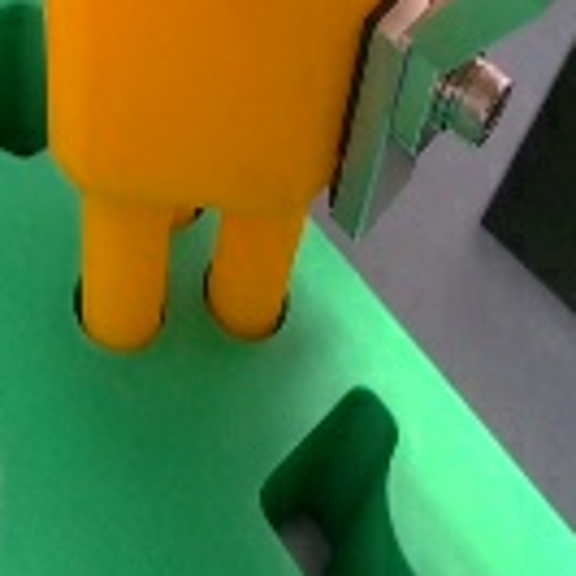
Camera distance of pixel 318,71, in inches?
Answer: 4.3in
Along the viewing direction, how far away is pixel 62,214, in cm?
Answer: 17.2cm
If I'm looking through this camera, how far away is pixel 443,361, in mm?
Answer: 251mm
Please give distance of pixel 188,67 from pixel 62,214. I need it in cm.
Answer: 8.0cm
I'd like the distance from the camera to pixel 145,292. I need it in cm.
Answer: 14.8cm
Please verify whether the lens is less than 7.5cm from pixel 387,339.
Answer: no
